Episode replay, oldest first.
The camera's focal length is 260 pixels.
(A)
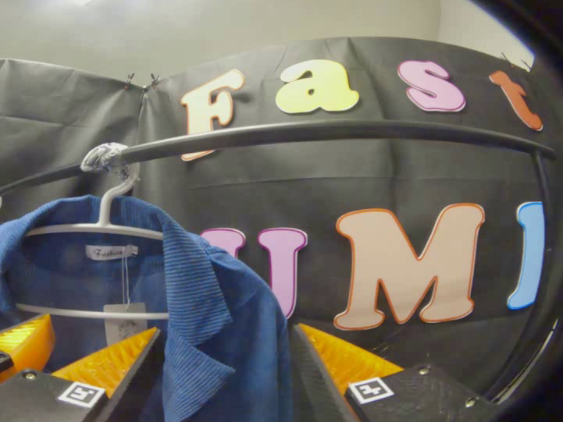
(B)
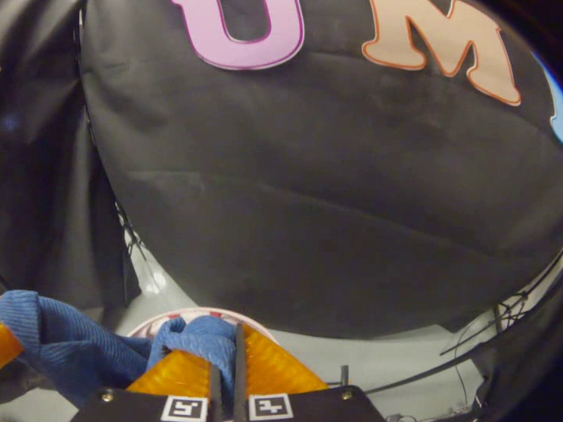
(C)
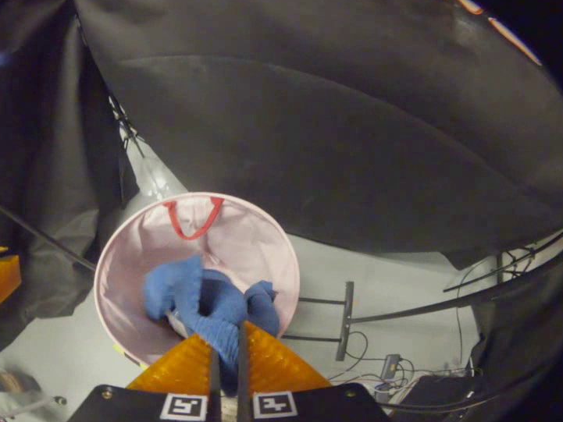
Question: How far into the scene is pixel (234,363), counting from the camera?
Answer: 9.5 centimetres

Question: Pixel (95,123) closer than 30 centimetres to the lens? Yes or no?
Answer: No

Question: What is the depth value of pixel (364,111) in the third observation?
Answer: 42.8 centimetres

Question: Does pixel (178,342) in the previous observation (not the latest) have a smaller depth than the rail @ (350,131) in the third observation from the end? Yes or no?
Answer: Yes

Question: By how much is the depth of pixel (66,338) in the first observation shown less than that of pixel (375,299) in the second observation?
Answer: 50.0 centimetres

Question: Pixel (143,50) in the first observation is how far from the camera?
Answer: 85.5 centimetres

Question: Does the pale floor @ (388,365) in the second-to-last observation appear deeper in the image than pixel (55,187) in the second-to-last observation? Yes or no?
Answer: Yes

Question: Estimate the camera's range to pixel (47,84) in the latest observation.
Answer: 33.5 centimetres

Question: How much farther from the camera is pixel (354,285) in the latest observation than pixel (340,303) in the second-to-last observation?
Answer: 17.3 centimetres

